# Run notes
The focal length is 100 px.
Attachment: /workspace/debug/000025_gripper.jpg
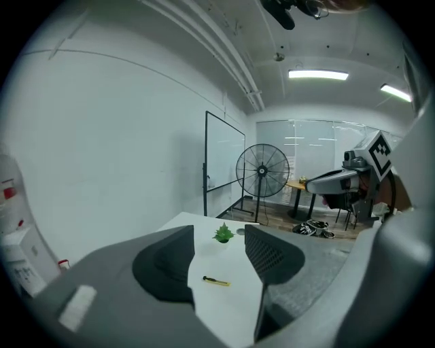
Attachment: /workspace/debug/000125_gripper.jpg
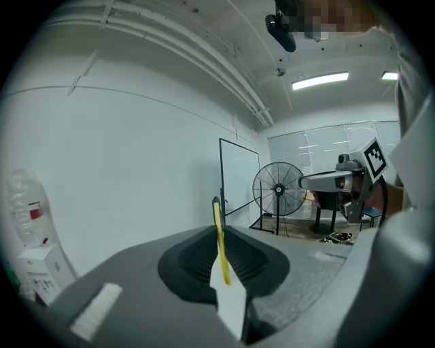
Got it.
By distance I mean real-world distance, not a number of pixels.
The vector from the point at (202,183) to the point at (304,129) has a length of 2.8 meters.
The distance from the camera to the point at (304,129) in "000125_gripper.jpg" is 2.1 meters.
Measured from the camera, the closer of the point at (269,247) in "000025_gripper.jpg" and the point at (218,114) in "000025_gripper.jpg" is the point at (269,247) in "000025_gripper.jpg".
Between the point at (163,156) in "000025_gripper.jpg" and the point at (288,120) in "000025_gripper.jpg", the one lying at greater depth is the point at (288,120) in "000025_gripper.jpg".
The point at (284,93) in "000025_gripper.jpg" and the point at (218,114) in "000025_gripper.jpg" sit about 1.9 meters from each other.
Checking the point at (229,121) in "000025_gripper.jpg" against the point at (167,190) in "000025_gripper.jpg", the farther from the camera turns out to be the point at (229,121) in "000025_gripper.jpg".
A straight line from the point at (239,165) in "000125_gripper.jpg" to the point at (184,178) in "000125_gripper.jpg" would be 0.7 meters long.
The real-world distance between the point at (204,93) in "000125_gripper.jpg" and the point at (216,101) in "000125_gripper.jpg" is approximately 0.3 meters.
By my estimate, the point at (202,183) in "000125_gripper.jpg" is 1.3 meters from the camera.
